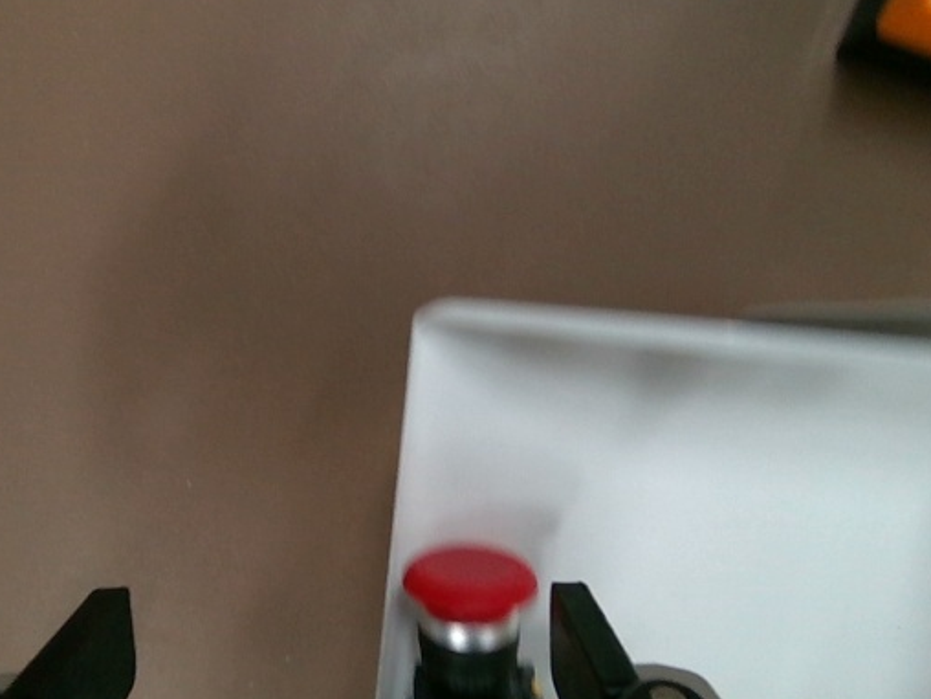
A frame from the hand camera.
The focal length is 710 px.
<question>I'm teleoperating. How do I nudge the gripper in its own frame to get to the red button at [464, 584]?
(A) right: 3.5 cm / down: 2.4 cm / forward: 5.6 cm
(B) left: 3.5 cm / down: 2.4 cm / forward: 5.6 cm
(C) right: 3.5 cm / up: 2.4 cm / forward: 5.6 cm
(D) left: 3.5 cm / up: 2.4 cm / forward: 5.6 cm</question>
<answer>(A)</answer>
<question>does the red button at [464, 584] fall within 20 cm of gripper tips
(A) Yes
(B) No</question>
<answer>(A)</answer>
